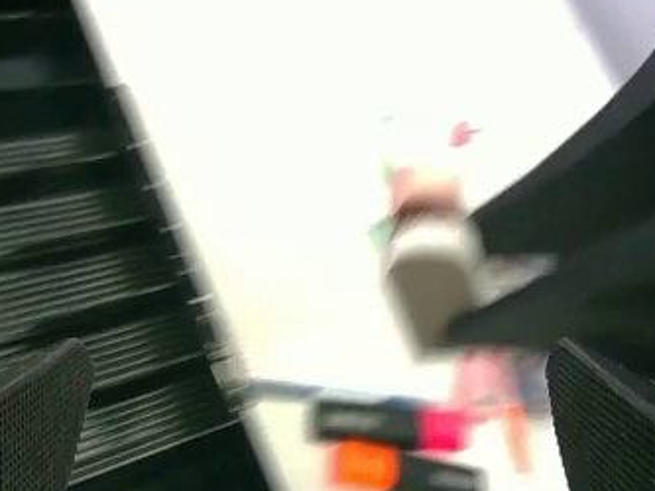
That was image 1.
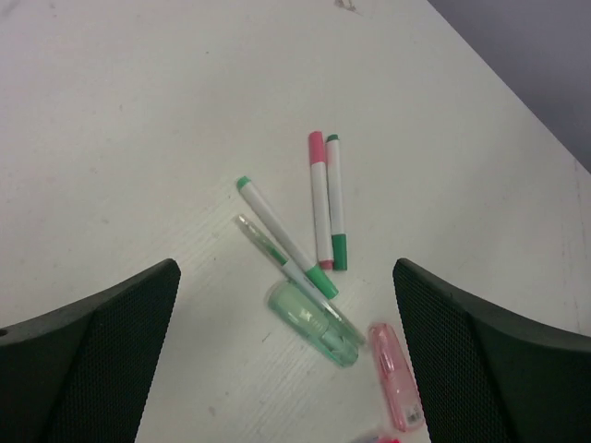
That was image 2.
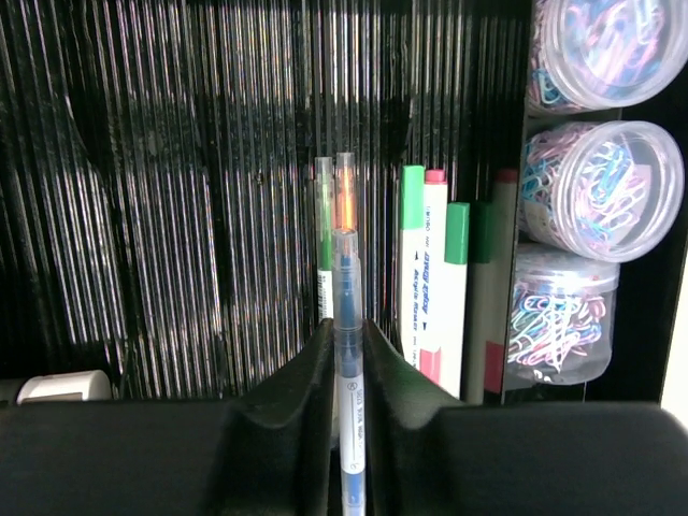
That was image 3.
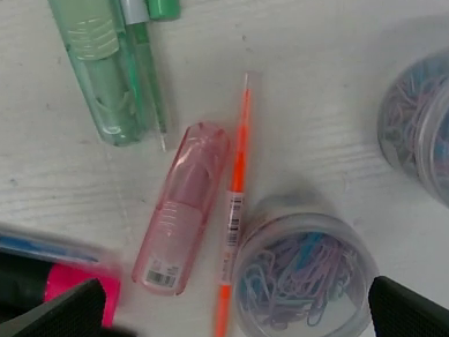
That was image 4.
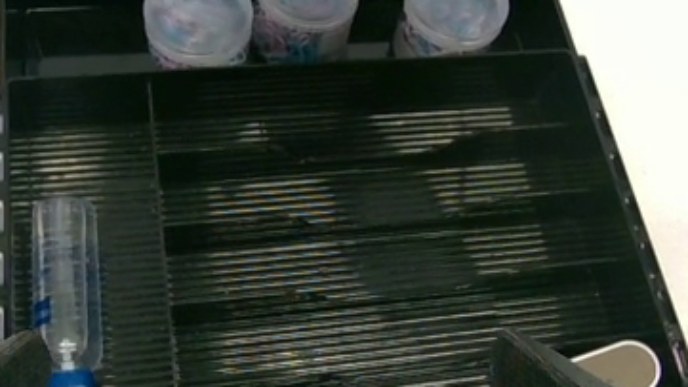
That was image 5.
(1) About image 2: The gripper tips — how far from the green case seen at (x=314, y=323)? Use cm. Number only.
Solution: 14.1
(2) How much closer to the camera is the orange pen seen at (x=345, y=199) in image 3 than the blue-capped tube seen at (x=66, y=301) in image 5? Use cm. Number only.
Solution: 15.8
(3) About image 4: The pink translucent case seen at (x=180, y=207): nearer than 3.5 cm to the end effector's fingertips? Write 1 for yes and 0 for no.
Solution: 0
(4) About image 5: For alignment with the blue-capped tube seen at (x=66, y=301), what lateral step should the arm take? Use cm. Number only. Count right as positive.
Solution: -10.3
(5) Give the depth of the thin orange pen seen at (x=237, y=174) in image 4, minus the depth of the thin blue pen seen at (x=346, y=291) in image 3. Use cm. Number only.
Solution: 7.0
